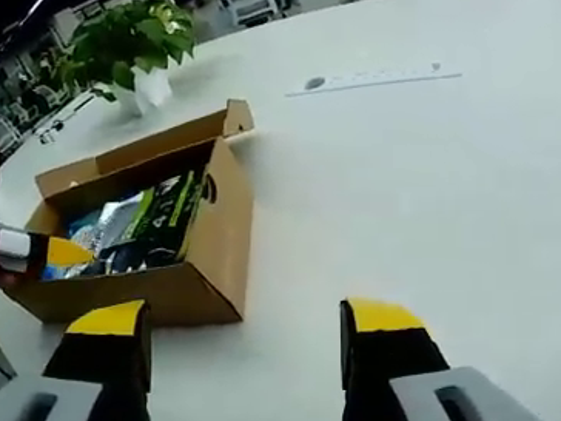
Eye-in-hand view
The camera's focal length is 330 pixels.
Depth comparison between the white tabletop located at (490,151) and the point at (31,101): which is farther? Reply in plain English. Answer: Looking at the white tabletop located at (490,151) and the point at (31,101), the one further back is the point at (31,101).
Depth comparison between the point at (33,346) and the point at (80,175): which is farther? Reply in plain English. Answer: Looking at the point at (33,346) and the point at (80,175), the one further back is the point at (80,175).
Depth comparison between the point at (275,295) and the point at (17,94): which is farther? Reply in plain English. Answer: Looking at the point at (275,295) and the point at (17,94), the one further back is the point at (17,94).
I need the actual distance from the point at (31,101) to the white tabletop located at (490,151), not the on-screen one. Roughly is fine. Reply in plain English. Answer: The distance separating the point at (31,101) and the white tabletop located at (490,151) is roughly 6.4 m.
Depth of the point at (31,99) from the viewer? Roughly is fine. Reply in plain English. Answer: The depth of the point at (31,99) is 4.3 m.
